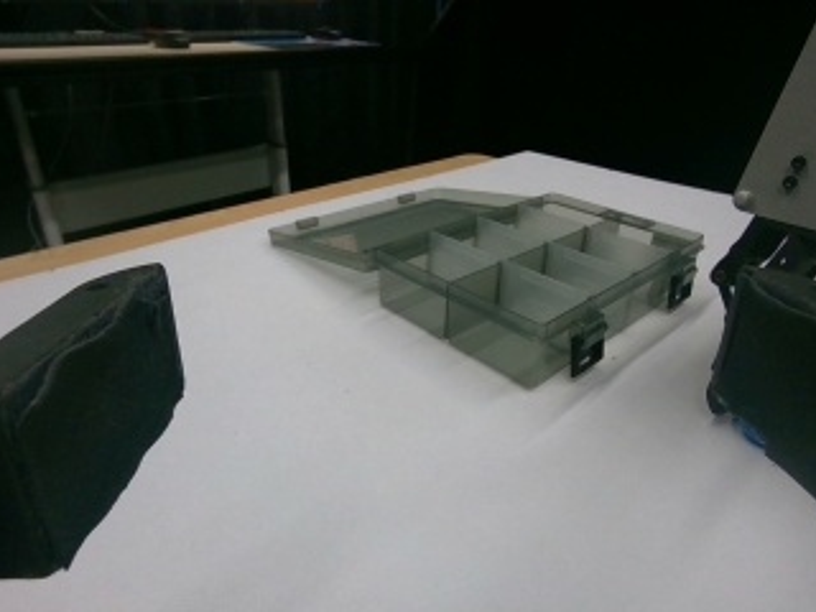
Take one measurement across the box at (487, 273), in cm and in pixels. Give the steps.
Actual size ≈ 28.6 cm
Edge pixels: (300, 221), (644, 318)
Size in pixels = sqrt((644 - 300)^2 + (318 - 221)^2) = 357 px
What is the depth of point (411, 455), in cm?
25.0
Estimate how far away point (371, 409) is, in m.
0.279
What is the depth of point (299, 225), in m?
0.476
